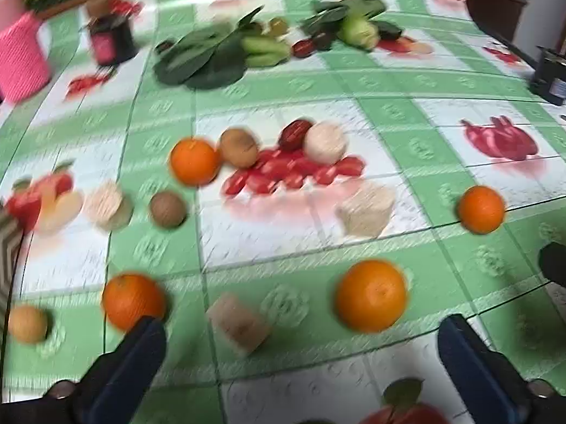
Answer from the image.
**Question:** Which fits the blank to make this true, farther from or closer to: 'the tangerine at pixel (131, 295) is ___ the camera than the brown round fruit at pixel (236, 145)'?
**Answer:** closer to

**Question:** Suppose a sound pulse were emitted from the camera. Which would it hit sooner, the brown round fruit at pixel (236, 145) or the tangerine at pixel (131, 295)?
**Answer:** the tangerine

**Question:** Is the x-value of the orange at pixel (372, 291) larger than that of the brown round fruit at pixel (236, 145) in the image?
**Answer:** yes

**Question:** From the camera's viewpoint, would 'go right of the tangerine at pixel (131, 295)' be a good hint for finding the brown round fruit at pixel (236, 145)?
**Answer:** yes

**Question:** If the orange at pixel (372, 291) were shoved to the left across the picture, would it head toward the edge or the middle?
**Answer:** the middle

